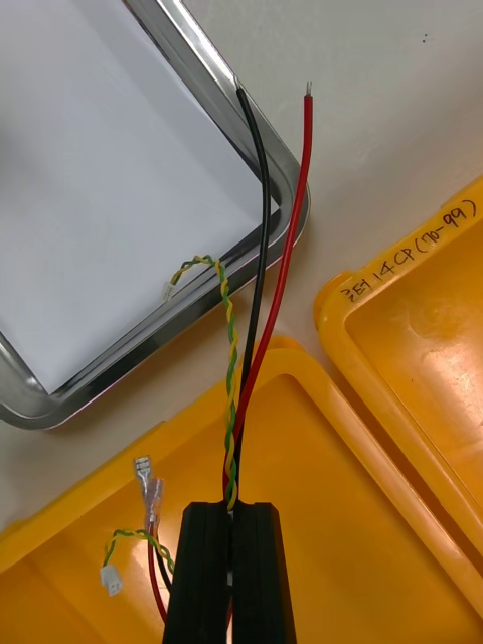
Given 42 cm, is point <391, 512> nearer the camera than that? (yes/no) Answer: yes
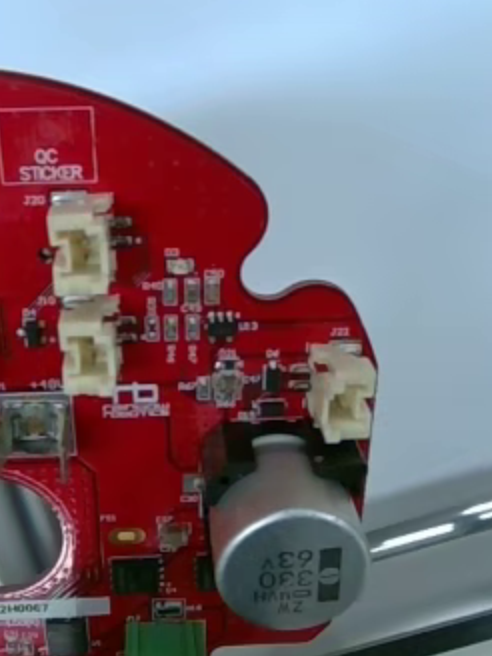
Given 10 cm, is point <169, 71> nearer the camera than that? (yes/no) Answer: no
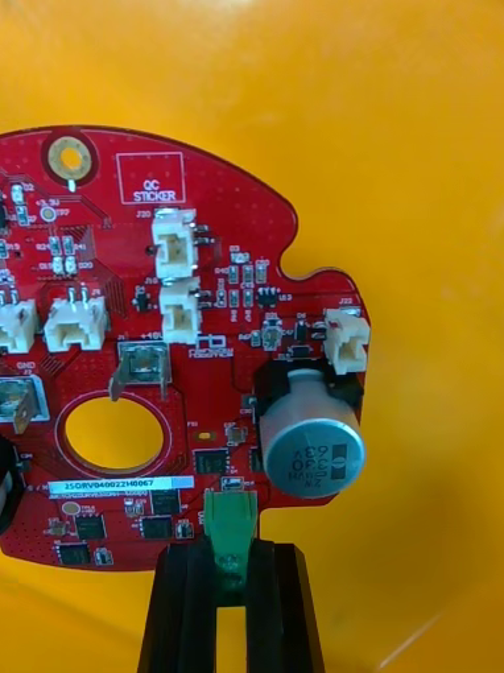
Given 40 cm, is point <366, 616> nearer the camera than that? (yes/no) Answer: yes
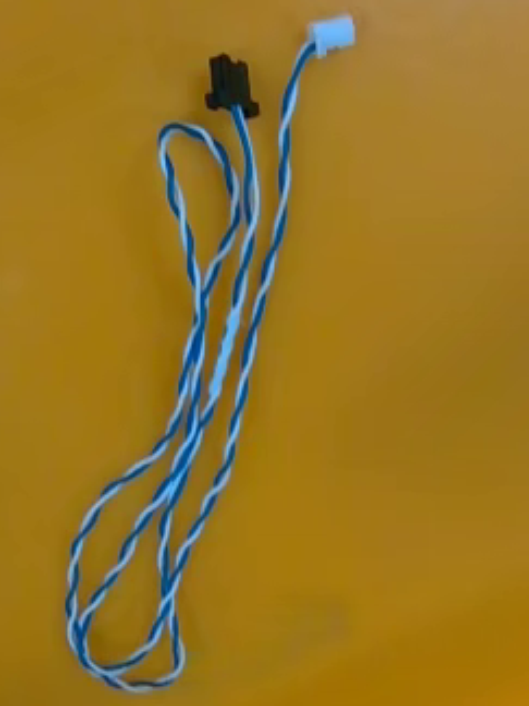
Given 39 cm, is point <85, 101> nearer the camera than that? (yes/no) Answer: yes
